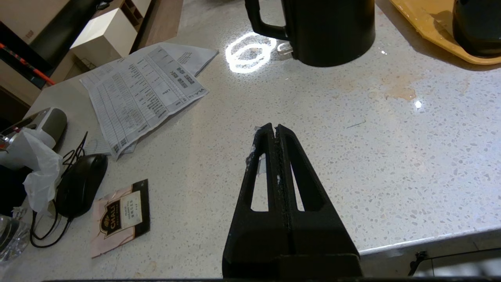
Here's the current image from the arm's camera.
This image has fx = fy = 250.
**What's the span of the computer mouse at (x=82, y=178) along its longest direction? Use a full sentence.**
In the real world, the longest dimension of the computer mouse at (x=82, y=178) is about 105mm.

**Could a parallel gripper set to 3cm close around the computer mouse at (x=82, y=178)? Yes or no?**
no

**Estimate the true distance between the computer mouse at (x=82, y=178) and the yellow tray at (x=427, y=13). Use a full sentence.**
The distance of the computer mouse at (x=82, y=178) from the yellow tray at (x=427, y=13) is about 583mm.

